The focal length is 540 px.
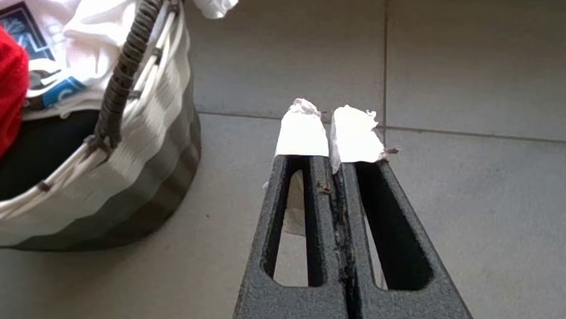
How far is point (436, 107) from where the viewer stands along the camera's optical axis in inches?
30.71

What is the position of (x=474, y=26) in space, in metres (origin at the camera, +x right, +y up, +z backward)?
(0.291, 0.203, -0.821)

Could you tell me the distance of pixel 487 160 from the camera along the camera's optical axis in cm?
75.4

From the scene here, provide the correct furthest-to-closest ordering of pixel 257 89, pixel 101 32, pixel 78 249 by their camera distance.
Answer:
pixel 257 89
pixel 78 249
pixel 101 32

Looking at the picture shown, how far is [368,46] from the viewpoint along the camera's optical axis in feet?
2.668

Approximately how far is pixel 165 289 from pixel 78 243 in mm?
143

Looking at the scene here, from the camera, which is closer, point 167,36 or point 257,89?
point 167,36

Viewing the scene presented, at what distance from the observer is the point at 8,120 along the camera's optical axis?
0.385 metres

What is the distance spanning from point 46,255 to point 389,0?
61.7 cm

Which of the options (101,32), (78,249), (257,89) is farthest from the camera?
(257,89)

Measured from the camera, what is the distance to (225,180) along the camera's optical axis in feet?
2.447

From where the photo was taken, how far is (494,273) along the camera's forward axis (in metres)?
0.704

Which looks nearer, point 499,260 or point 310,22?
point 499,260

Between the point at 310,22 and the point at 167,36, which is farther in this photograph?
the point at 310,22

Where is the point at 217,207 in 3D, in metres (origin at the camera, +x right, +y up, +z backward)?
(-0.089, -0.064, -0.734)

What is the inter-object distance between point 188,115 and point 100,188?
0.153 meters

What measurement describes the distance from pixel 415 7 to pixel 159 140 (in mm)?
524

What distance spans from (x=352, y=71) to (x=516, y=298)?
0.377 m

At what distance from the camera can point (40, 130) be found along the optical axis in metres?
0.405

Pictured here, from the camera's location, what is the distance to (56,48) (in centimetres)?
43.3

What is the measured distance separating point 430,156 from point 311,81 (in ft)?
0.656

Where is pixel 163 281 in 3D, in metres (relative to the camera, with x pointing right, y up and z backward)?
(-0.153, -0.155, -0.701)

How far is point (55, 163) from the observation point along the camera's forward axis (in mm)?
406
